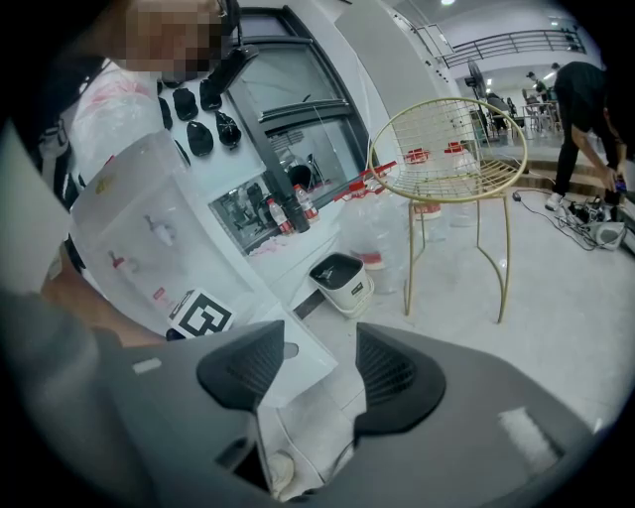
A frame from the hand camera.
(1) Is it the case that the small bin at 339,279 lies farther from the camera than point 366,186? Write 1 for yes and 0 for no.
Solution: 1
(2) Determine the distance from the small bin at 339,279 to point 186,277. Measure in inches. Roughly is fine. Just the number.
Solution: 23
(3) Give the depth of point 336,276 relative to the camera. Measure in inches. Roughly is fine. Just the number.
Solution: 28
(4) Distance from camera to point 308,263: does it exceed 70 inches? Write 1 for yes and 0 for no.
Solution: 0
